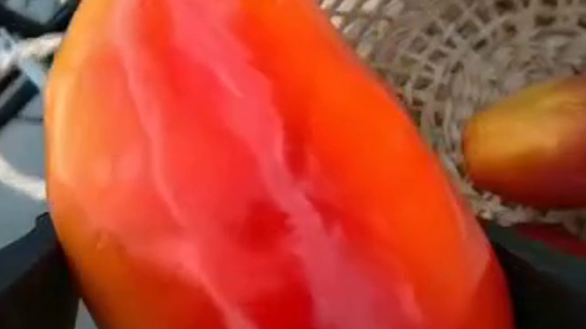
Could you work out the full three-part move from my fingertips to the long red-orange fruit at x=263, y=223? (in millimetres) The three-part move needed to put the fingertips on the long red-orange fruit at x=263, y=223 is 5 millimeters left, 19 millimeters up and 29 millimeters back.
